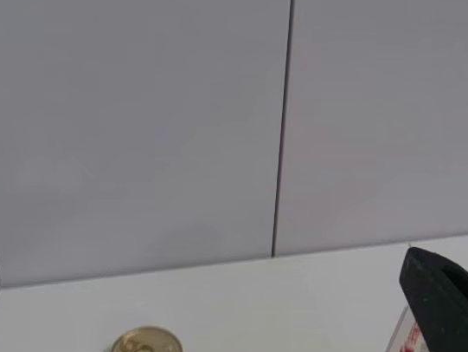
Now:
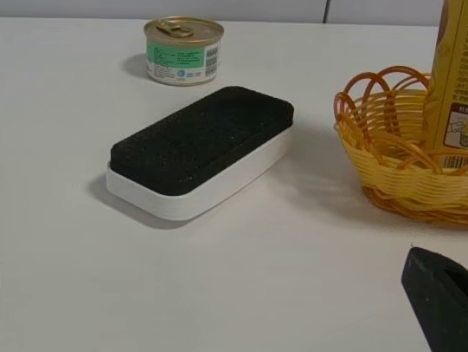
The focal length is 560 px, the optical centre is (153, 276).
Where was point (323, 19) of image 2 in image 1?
[271, 252]
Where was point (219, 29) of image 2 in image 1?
[178, 347]
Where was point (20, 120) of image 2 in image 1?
out of view
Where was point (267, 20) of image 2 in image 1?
[218, 262]
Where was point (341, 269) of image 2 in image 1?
out of view
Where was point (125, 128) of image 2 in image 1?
out of view
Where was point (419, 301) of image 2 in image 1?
on the gripper
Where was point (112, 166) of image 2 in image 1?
out of view
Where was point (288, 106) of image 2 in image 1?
out of view
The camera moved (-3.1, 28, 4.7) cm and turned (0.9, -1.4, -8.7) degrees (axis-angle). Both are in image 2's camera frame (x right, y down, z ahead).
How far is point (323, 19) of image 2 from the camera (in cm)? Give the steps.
Same point in image 1: (271, 252)
Lens distortion: small
Corrected for the turn = (271, 252) rotated by (-0.9, 1.4, 8.7) degrees = (287, 280)
Shift in y = 280 − 19 = 261 px
Pixels from centre = 280 − 276 = 4 px
Depth = (focal length × move down − pixels from centre × move ahead) / shift = (560 × 28 − 4 × 4.7) / 261 = (15680 − 18.8) / 261 = 15661.2 / 261 = 60.0 cm
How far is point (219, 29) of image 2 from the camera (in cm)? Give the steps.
Same point in image 1: (178, 347)
Lens distortion: small
Corrected for the turn = (178, 347) rotated by (-0.9, 1.4, 8.7) degrees = (180, 360)
Shift in y = 360 − 29 = 331 px
Pixels from centre = 360 − 276 = 84 px
Depth = (focal length × move down − pixels from centre × move ahead) / shift = (560 × 28 − 84 × 4.7) / 331 = (15680 − 394.8) / 331 = 15285.2 / 331 = 46.2 cm
